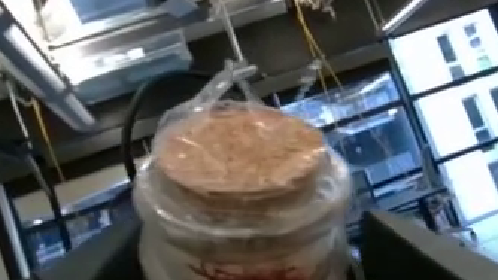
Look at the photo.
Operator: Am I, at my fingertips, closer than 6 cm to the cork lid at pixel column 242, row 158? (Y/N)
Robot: Y
